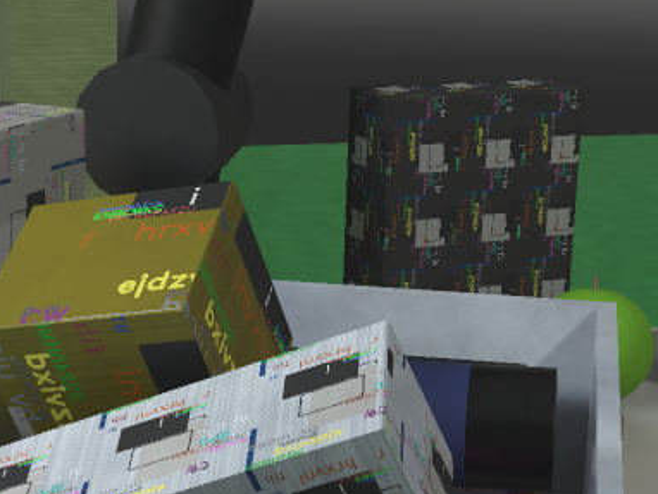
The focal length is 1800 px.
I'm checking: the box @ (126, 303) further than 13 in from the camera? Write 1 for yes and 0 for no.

1

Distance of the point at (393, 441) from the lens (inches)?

Roughly 26.7 in.

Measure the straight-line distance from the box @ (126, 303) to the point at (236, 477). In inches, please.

Roughly 4.6 in.

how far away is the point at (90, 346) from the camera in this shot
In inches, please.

Roughly 30.6 in.

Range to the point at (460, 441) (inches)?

Roughly 33.3 in.

